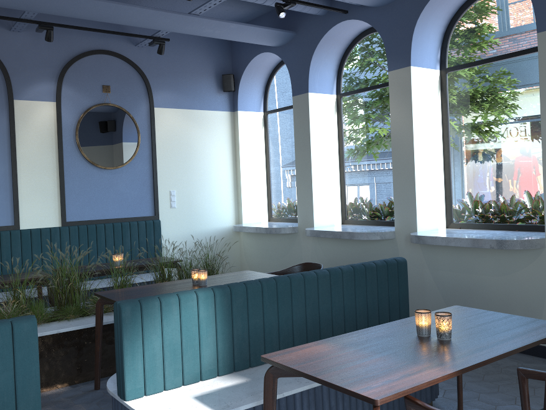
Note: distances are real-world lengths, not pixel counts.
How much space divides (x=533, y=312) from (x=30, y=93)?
5849mm

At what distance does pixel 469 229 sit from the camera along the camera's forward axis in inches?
221

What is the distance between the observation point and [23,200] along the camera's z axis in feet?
21.2

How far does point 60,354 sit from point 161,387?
5.90 ft

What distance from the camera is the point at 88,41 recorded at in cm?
693

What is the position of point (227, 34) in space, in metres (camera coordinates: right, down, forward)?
(-0.54, -2.06, 6.61)

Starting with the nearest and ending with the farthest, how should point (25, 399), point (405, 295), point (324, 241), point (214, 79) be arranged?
point (25, 399), point (405, 295), point (324, 241), point (214, 79)

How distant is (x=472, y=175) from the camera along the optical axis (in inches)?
223

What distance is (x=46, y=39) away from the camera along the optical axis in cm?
610

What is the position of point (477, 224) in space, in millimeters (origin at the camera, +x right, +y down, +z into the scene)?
(2062, 194, 5623)

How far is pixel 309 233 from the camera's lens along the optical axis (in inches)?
257

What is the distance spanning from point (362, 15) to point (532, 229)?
2.86 metres

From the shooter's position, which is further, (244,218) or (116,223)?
(244,218)

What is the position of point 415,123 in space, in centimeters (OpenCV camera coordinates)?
(144, -83, 562)

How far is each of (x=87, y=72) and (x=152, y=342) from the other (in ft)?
16.4

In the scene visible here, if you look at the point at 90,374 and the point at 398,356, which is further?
the point at 90,374

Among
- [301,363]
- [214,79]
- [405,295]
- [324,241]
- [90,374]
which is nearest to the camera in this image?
[301,363]

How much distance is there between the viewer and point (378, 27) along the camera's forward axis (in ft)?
19.3

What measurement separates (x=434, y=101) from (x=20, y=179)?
4.79 m

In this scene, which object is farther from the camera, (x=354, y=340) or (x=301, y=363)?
(x=354, y=340)

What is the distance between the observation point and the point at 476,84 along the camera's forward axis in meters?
5.56

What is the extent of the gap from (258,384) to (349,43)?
16.5 ft

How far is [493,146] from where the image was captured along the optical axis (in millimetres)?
5454
